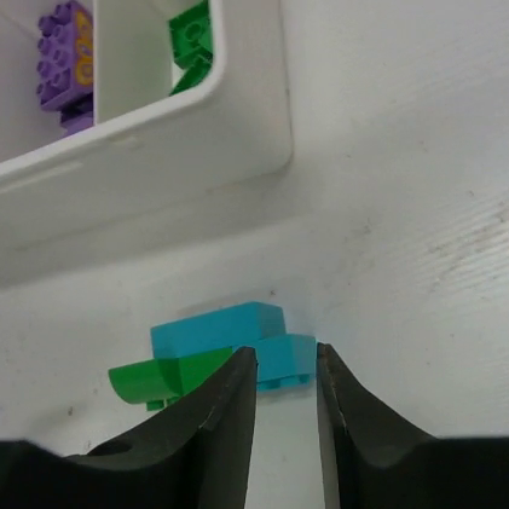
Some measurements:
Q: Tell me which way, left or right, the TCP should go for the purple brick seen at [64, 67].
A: left
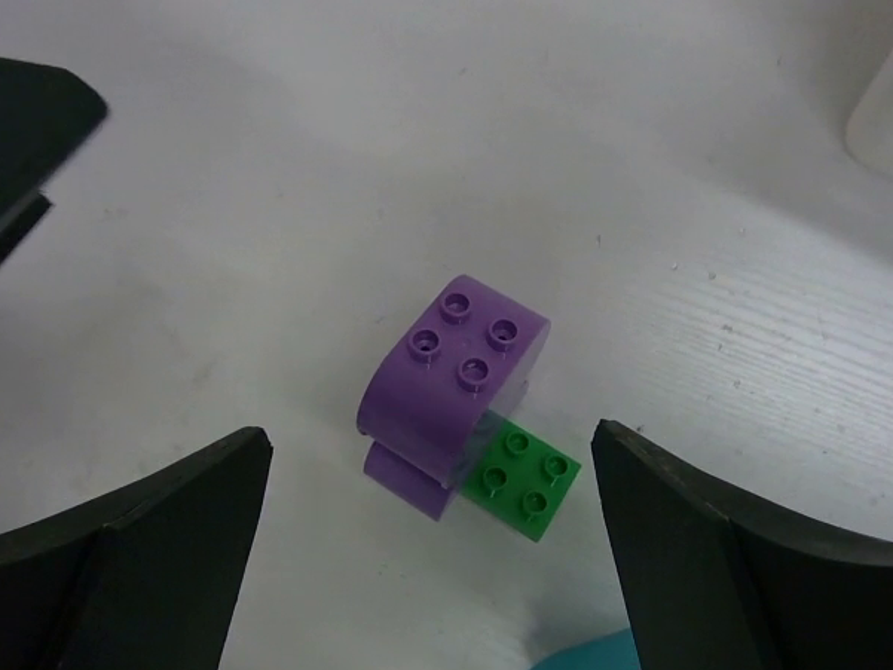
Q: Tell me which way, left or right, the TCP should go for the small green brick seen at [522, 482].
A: right
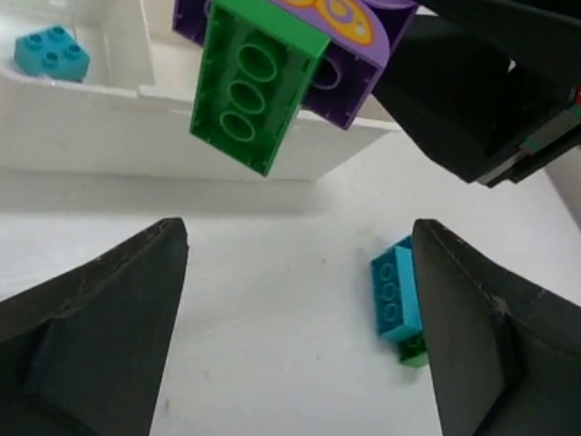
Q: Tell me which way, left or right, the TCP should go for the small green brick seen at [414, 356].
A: right
